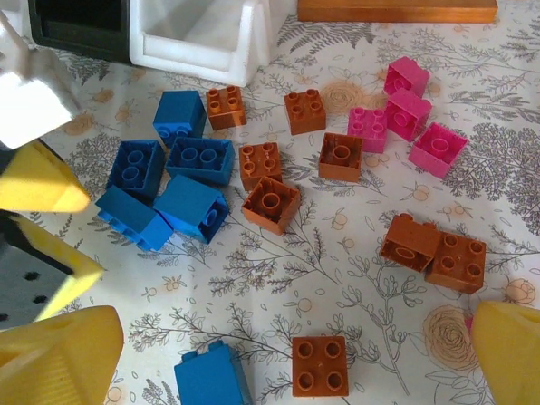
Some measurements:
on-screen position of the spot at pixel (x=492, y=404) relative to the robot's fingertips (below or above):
below
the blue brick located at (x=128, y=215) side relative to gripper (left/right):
left
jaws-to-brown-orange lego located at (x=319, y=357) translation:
right: 1 centimeter, down: 10 centimeters, forward: 7 centimeters
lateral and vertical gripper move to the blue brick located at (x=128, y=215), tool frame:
left: 12 centimeters, down: 5 centimeters
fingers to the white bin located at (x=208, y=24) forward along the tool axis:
38 centimeters
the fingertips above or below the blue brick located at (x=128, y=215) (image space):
below
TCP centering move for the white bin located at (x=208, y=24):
left: 9 centimeters, up: 7 centimeters
